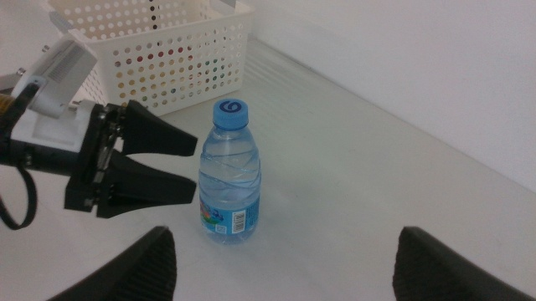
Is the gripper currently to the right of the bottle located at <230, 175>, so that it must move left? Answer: Yes
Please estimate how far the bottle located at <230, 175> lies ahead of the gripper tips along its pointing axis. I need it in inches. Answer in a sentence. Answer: The fingertips would draw level with the bottle located at <230, 175> after a forward move of 8.7 inches.
